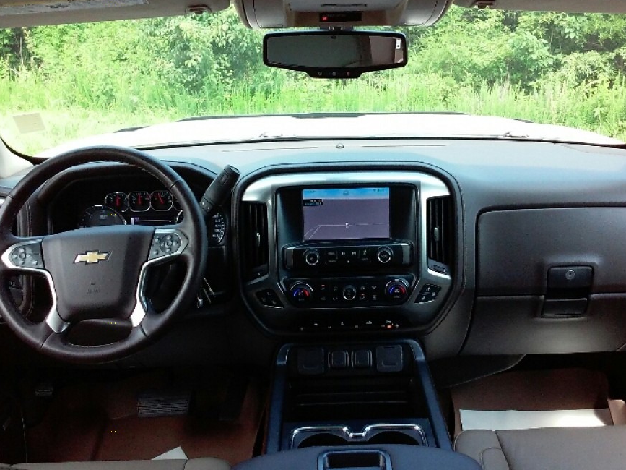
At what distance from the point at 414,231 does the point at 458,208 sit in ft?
0.64

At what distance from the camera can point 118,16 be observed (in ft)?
7.82

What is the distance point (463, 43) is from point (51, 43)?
5.48 feet

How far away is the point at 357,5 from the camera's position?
2.07 m

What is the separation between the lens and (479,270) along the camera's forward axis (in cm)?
255

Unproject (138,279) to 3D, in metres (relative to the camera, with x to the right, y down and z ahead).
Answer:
(-0.55, 0.14, 2.04)

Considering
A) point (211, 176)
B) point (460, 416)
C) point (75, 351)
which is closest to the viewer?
point (75, 351)

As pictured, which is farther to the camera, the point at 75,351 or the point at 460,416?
the point at 460,416

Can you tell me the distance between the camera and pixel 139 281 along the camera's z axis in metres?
2.04

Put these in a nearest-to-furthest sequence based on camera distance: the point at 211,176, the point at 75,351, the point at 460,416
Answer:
1. the point at 75,351
2. the point at 211,176
3. the point at 460,416

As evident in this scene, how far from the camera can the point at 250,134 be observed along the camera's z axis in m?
2.84

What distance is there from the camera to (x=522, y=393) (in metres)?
3.20

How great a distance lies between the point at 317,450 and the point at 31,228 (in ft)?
4.34

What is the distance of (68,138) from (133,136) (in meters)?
0.27

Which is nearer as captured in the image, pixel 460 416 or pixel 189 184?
pixel 189 184

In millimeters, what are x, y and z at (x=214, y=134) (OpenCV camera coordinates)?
(-441, -453, 2868)

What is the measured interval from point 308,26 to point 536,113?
110cm

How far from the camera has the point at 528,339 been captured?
9.04 feet

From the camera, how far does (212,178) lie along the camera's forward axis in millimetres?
2438

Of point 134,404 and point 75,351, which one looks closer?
point 75,351

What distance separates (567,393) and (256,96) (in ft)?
6.99

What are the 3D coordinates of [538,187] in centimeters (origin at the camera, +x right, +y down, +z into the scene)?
(90, -19, 251)

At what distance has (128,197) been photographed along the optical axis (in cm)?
250
